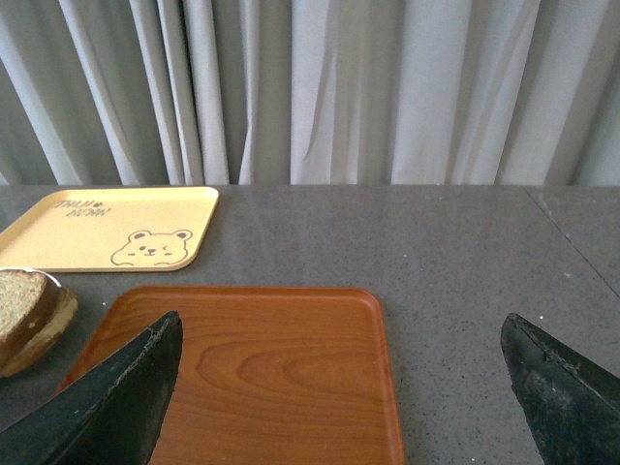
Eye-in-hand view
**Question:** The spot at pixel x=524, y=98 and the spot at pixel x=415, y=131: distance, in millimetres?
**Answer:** 174

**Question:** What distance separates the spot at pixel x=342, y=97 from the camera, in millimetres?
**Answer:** 605

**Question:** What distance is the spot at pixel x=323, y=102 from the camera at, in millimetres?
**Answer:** 608

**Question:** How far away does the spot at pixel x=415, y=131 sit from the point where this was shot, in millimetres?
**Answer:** 634

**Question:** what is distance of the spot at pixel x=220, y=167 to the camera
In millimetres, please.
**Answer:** 695

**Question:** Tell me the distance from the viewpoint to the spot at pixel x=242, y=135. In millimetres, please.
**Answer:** 676

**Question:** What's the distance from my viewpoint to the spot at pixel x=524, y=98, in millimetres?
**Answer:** 604

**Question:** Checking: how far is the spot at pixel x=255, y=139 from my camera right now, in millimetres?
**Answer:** 664

